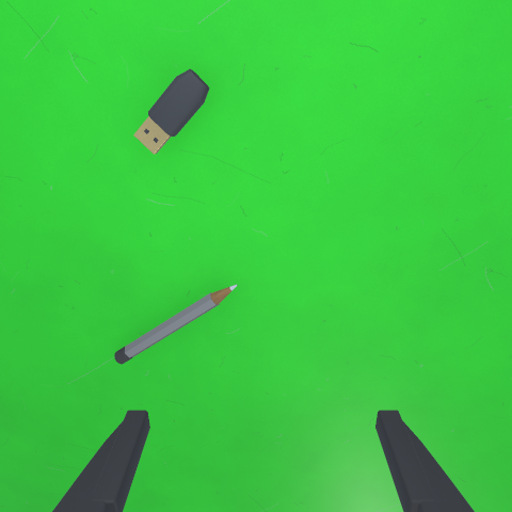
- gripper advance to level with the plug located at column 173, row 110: 0.08 meters
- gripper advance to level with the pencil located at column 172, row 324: 0.08 meters
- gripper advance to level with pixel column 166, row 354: 0.09 meters
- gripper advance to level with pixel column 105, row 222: 0.09 meters
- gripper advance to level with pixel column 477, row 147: 0.08 meters
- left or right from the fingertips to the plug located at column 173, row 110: left
